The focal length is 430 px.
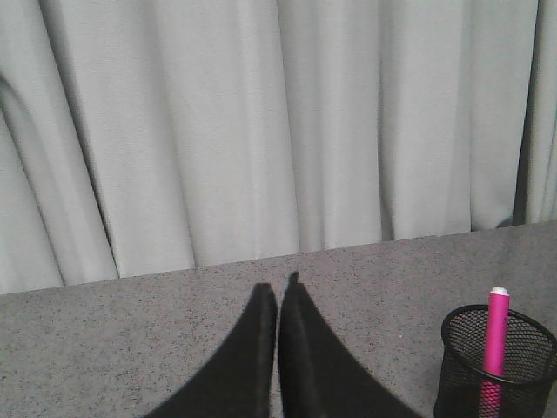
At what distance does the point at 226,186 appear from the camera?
0.61m

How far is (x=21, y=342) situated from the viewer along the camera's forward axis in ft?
1.63

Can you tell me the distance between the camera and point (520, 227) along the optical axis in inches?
27.78

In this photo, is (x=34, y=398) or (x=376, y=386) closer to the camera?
(x=376, y=386)

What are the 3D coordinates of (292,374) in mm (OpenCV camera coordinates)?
(3, 35, 82)

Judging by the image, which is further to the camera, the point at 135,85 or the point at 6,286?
the point at 6,286

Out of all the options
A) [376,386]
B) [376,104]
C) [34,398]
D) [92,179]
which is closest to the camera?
[376,386]

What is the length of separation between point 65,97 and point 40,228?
176 millimetres

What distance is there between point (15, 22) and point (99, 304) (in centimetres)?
34.2

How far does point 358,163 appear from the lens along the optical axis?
0.62m

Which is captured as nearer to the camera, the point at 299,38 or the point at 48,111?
the point at 48,111

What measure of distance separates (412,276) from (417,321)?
0.307ft

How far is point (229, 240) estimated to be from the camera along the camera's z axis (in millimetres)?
642

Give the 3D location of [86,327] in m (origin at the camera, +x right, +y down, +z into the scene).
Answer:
(-0.229, 0.162, 0.515)

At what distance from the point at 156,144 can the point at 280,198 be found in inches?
7.16

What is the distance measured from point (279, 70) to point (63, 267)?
39.3cm

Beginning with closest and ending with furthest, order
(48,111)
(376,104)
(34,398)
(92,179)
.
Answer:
(34,398)
(48,111)
(92,179)
(376,104)

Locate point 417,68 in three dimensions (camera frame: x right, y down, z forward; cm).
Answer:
(18.6, -16.6, 58.1)

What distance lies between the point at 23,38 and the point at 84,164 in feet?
0.50

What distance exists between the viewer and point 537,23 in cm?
62.4

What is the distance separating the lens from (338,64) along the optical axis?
0.56 meters

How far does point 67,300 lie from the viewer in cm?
56.5

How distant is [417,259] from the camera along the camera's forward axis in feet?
2.06
